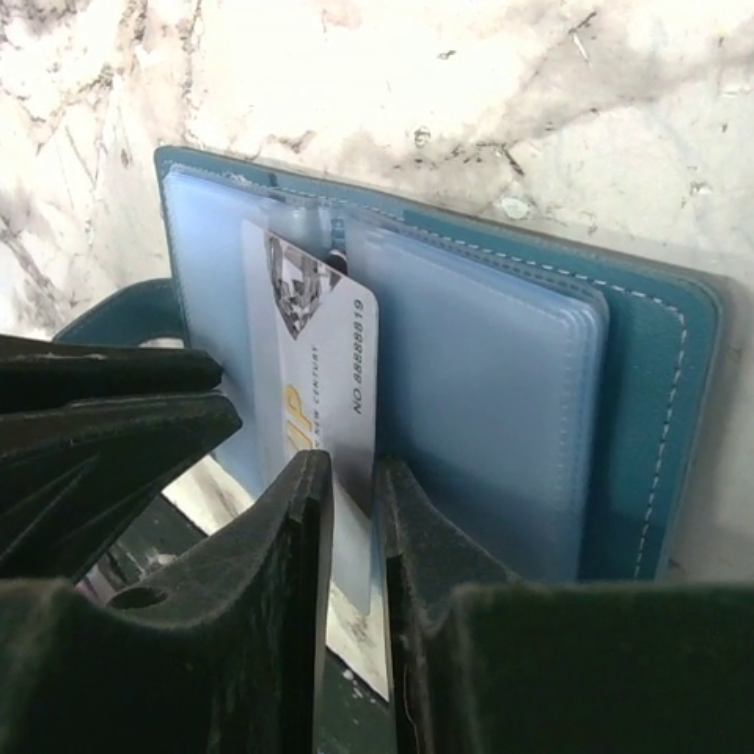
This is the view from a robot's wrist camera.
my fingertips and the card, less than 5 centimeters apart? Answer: Yes.
